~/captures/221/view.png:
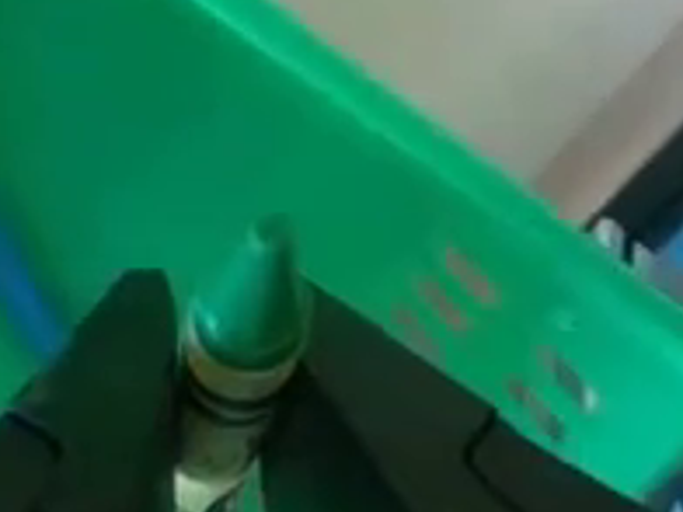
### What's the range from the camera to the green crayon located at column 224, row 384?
Looks like 91mm.

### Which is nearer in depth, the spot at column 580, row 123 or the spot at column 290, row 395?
Looks like the spot at column 290, row 395.

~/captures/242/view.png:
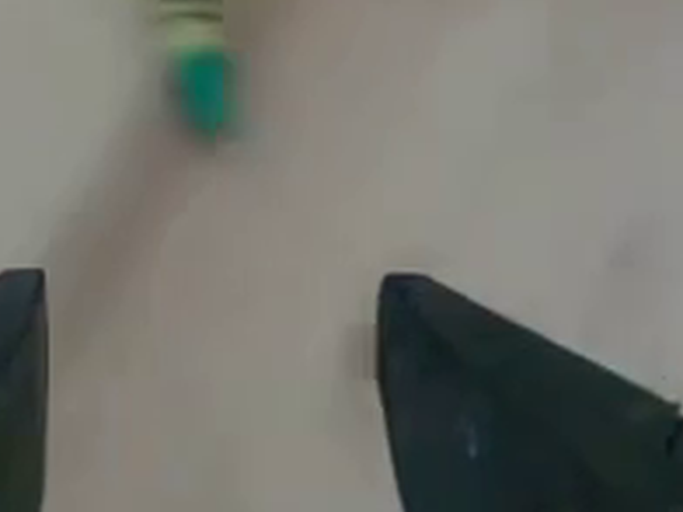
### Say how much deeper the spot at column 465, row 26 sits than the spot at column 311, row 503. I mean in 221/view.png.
122mm farther.

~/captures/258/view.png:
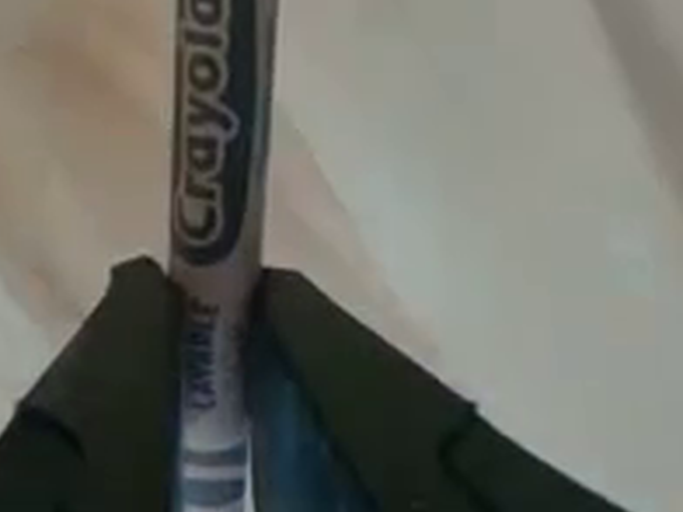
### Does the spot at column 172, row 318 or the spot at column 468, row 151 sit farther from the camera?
Probably the spot at column 468, row 151.

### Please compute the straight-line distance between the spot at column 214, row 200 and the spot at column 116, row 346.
About 14mm.

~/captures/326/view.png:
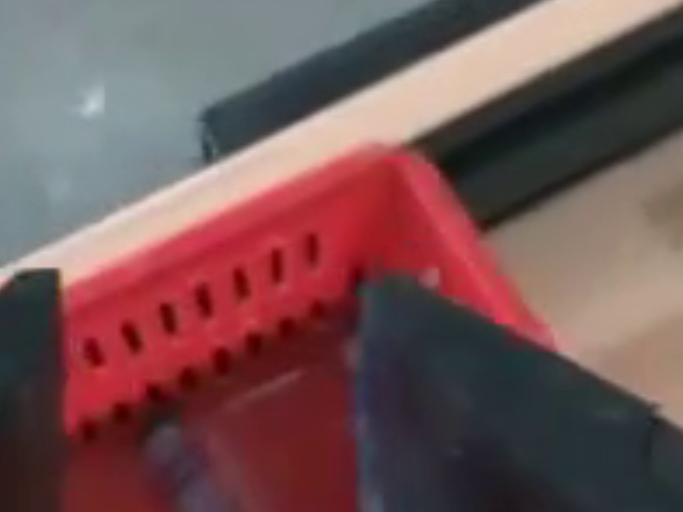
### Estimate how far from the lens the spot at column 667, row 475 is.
It's about 74mm away.

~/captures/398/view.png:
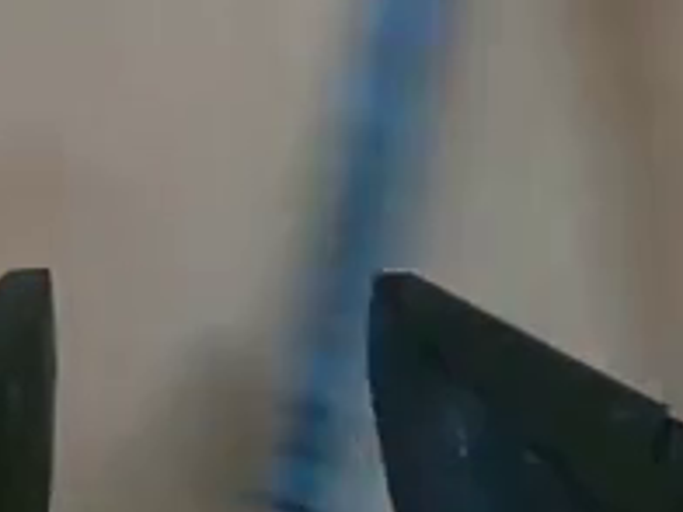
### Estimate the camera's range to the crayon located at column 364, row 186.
Estimated at 144mm.

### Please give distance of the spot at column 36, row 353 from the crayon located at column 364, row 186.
~65mm

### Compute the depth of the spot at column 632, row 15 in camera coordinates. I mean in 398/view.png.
165mm, roughly.

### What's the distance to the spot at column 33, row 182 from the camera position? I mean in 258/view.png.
Roughly 141mm.

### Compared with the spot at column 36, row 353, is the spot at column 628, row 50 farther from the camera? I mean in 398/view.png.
yes

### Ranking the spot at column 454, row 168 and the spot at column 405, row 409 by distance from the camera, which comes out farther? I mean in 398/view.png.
I think the spot at column 454, row 168.

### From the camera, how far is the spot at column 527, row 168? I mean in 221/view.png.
229mm or so.

